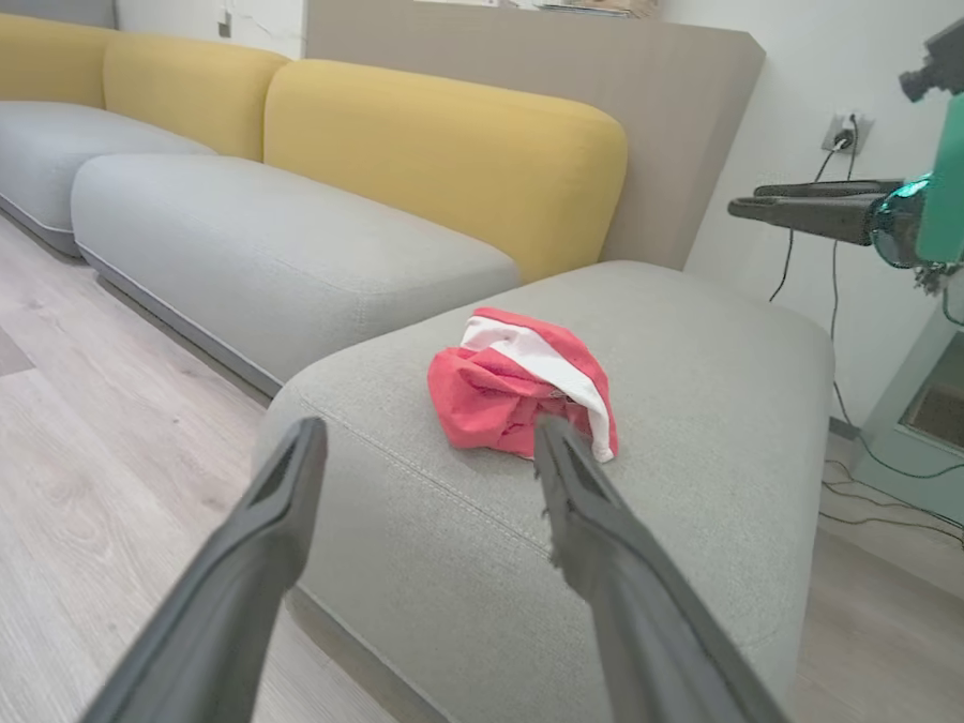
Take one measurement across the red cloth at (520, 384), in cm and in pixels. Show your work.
Physical span ≈ 16.3 cm
Edges: (428, 371), (608, 397)
Apparent span = sqrt((608 - 428)^2 + (397 - 371)^2) = 182 px
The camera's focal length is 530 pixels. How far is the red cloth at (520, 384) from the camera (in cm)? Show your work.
Depth = focal length * physical span / apparent span = 530 * 16.3 / 182 = 47.5 cm
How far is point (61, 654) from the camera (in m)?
0.600
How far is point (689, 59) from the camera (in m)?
1.197
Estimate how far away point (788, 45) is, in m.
1.267
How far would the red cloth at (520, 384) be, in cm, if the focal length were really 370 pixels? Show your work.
Depth = focal length * physical span / apparent span = 370 * 16.3 / 182 = 33.1 cm
